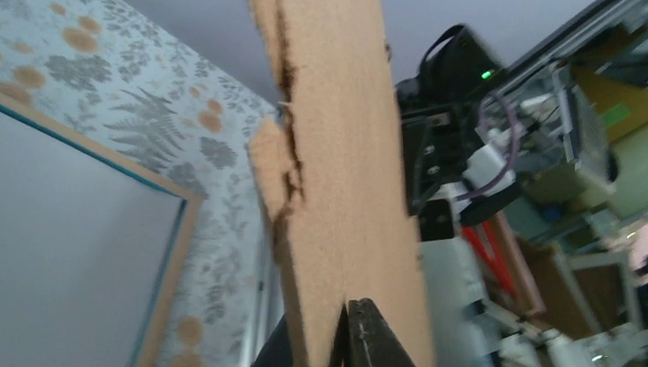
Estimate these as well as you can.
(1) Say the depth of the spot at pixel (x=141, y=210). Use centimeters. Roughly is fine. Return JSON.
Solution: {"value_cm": 44}
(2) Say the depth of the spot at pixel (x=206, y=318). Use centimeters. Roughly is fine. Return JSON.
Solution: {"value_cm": 42}
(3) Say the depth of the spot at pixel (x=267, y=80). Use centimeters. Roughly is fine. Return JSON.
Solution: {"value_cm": 78}
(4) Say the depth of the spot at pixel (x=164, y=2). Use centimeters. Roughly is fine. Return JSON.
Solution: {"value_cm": 66}
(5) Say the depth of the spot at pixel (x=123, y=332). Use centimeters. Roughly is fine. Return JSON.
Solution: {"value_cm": 36}
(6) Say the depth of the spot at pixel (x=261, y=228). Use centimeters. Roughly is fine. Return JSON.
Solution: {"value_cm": 56}
